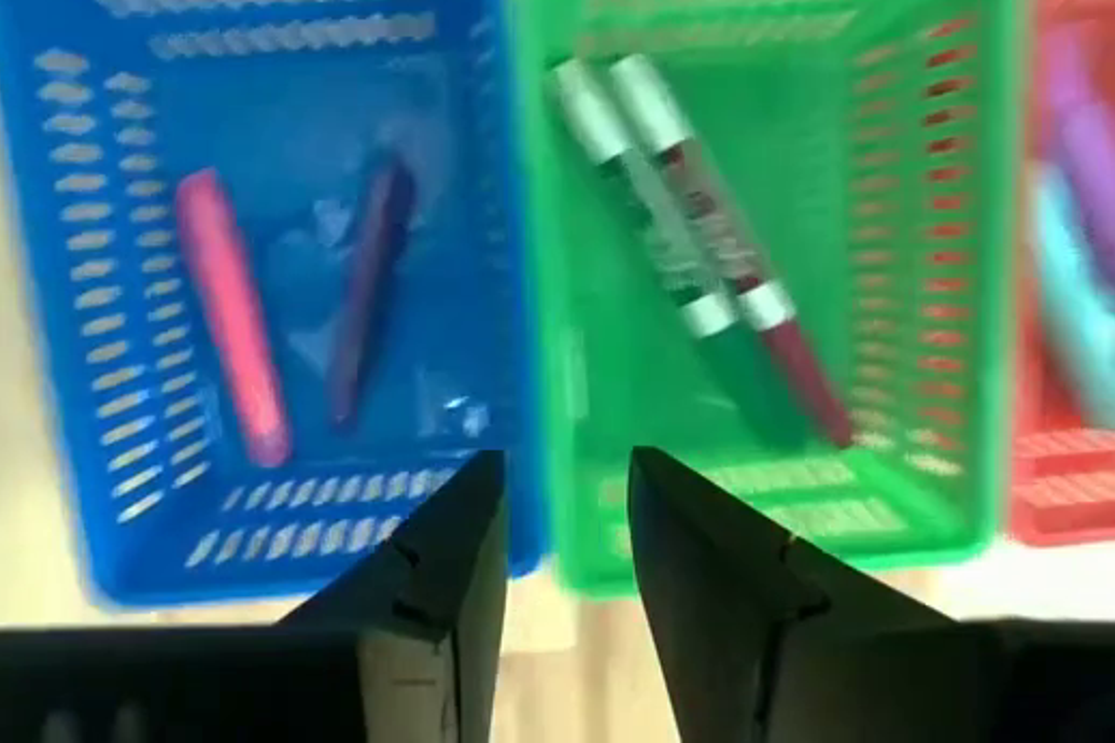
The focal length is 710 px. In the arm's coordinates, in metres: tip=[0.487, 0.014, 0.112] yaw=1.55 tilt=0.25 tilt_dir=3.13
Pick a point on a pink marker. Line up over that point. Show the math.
Pink marker: at (229, 311)
Where the gripper would land: (551, 416)
Offset right in the picture ≈ -0.091 m
Offset up in the picture ≈ 0.022 m
Picture right, in the arm's axes = (cos(yaw), sin(yaw)) = (cos(1.55), sin(1.55)) = (0.021, 1.000)
Picture up, in the arm's axes = (-sin(yaw), cos(yaw)) = (-1.000, 0.021)
Move = offset right × picture right + offset up × picture up = -0.091 × (0.021, 1.000) + 0.022 × (-1.000, 0.021) = (-0.024, -0.091) m
Goal = tip + move = (0.487, 0.014) + (-0.024, -0.091) = (0.463, -0.077) m
Distance to move = √((-0.024)² + (-0.091)²) = 0.094 m
Lined up to begin with (within 0.02 m)? 0.094 ≥ 0.02, so no
